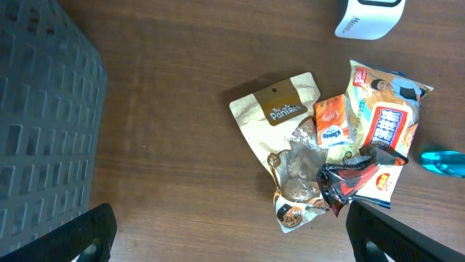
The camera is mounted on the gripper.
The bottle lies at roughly 37 centimeters from the camera.
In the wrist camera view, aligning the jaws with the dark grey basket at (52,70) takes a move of 19 centimeters left and 2 centimeters up.
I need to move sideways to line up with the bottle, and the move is 33 centimeters right.
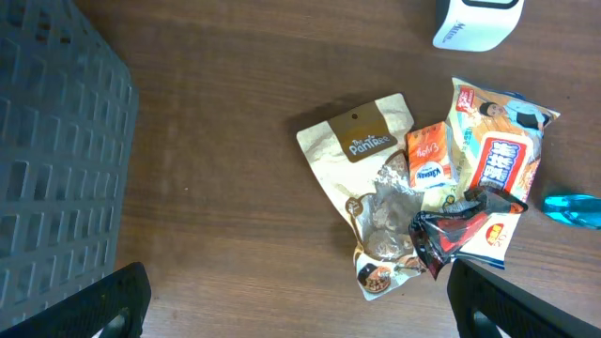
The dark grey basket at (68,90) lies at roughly 25 centimeters from the camera.
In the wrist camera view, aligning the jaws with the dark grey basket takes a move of 19 centimeters left and 2 centimeters up.
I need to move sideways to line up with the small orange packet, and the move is 15 centimeters right.
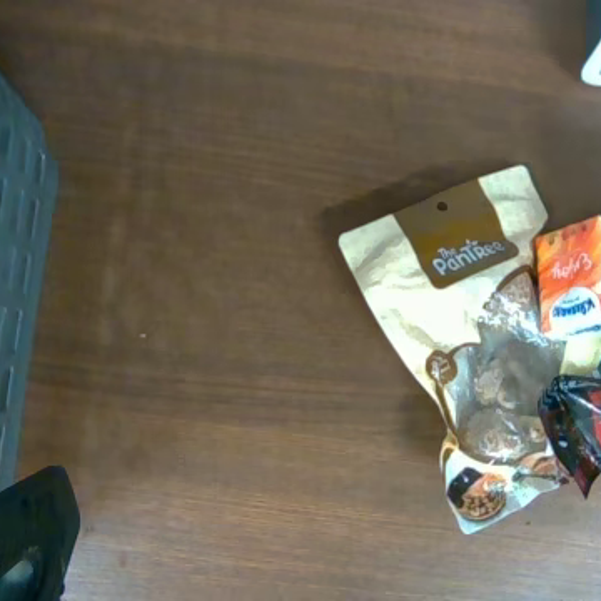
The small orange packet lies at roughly 35 centimeters from the camera.
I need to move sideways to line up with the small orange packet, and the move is 15 centimeters right.
